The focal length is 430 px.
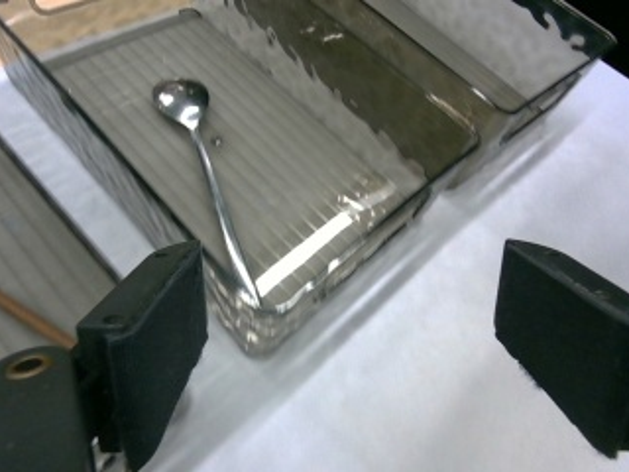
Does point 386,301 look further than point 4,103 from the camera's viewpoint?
No

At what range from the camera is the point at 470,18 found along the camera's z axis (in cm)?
37.2

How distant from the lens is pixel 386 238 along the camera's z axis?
0.771ft

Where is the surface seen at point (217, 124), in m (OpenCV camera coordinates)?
(-0.068, -0.077, 0.297)

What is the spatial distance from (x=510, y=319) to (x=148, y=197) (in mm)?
145

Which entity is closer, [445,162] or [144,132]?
[445,162]

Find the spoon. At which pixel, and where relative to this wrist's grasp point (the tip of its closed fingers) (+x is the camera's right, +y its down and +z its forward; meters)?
(181, 99), offset (-0.102, -0.102, 0.182)

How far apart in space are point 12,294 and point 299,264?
150mm

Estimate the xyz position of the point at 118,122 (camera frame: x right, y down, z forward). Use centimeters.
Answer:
(-13.0, -7.5, 28.3)

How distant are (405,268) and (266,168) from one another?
0.369 ft

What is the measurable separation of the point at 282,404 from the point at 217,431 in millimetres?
33

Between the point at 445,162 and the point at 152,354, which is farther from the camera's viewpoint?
the point at 445,162

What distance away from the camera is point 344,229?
272 millimetres

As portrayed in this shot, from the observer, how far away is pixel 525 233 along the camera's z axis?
0.981 feet

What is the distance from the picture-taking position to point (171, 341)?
0.079 meters

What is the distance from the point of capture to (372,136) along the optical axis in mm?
286

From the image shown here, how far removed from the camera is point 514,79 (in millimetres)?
369

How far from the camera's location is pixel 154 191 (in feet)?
0.568
